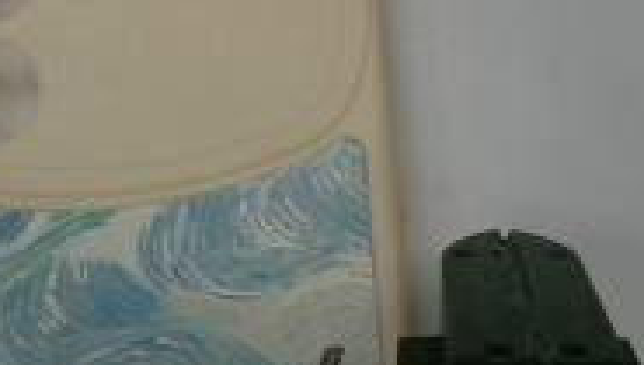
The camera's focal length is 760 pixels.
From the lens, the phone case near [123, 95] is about 12.6 cm away.
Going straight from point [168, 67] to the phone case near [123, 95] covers 0.8 cm.
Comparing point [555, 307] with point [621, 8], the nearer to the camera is point [555, 307].
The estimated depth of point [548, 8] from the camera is 13.6 cm.
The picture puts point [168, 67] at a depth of 12.7 cm.
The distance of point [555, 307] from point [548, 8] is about 7.4 cm.
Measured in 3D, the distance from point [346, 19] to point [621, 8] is 5.1 cm.
